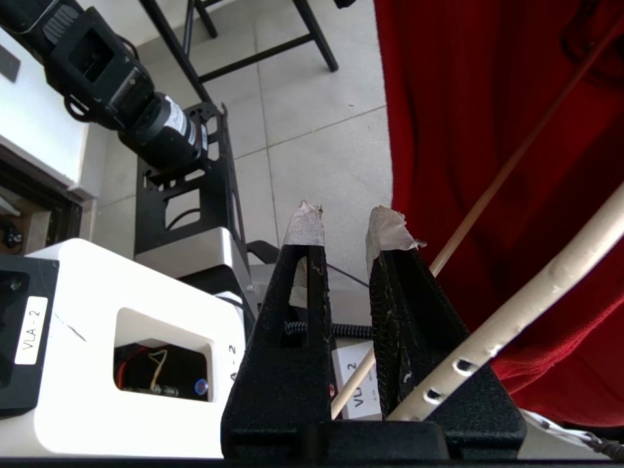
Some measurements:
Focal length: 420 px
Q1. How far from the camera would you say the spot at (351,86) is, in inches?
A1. The spot at (351,86) lies at roughly 46.2 in from the camera.

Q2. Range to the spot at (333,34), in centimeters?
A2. In this image, the depth of the spot at (333,34) is roughly 128.4 cm.

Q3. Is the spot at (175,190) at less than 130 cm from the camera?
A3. yep

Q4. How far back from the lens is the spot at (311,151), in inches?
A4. The range from the camera to the spot at (311,151) is 44.5 in.

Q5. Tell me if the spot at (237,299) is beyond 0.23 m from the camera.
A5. yep

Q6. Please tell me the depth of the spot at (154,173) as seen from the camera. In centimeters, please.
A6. The depth of the spot at (154,173) is 58.7 cm.

